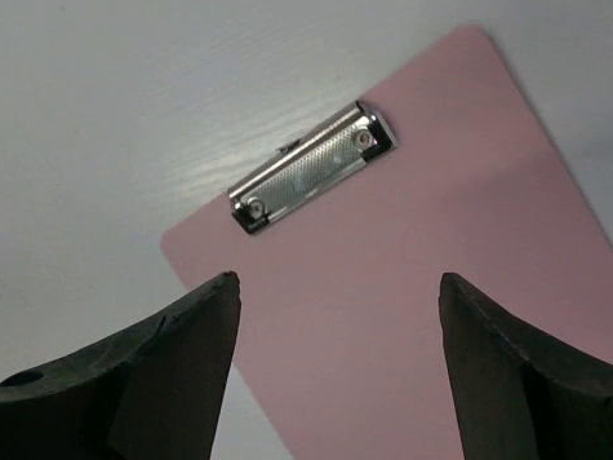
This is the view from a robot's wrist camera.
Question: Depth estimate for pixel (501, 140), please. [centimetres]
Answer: About 22.8 cm.

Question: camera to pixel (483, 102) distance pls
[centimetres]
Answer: Depth: 22.7 cm.

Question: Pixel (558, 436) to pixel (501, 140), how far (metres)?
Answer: Roughly 0.191 m.

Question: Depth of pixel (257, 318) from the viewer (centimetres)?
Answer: Roughly 30.6 cm from the viewpoint.

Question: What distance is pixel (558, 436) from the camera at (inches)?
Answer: It's about 2.3 in away.

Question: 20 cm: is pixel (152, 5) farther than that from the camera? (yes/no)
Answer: Yes.

